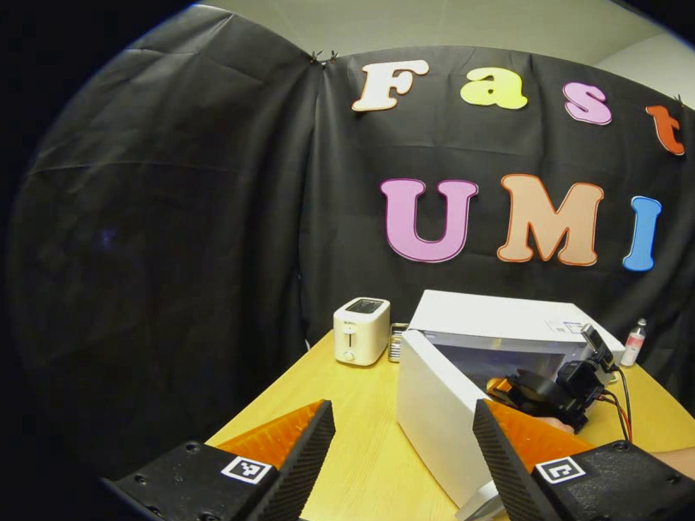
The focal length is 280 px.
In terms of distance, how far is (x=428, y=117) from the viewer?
78.5 centimetres

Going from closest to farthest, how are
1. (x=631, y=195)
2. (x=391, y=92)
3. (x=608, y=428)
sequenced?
(x=608, y=428) → (x=631, y=195) → (x=391, y=92)

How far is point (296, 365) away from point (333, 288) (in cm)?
36.7

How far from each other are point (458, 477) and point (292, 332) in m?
0.815

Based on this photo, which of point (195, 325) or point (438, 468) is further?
point (195, 325)

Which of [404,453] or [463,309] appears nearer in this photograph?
[404,453]

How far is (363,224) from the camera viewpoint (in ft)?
2.977

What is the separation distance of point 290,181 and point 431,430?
0.870 m

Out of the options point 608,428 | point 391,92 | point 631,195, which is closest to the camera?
point 608,428

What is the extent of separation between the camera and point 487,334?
1.256ft

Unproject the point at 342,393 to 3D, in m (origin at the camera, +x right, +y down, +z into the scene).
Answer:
(-0.025, 0.338, 0.553)

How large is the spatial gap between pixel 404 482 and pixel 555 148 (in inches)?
41.34

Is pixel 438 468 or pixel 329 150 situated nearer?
pixel 438 468

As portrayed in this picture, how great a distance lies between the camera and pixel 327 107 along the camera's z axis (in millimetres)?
901

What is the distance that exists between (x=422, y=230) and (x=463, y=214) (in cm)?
14.0

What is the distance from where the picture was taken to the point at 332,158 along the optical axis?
913 mm

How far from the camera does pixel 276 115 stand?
0.776 metres

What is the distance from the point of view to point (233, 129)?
0.659 metres

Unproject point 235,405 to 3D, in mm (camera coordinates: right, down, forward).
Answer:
(-382, 493, 699)

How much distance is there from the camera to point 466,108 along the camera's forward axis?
728 mm

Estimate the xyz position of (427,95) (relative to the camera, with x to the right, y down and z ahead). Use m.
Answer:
(0.238, -0.675, 0.779)

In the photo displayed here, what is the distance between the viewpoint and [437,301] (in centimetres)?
55.9

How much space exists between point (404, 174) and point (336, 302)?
55.1 cm
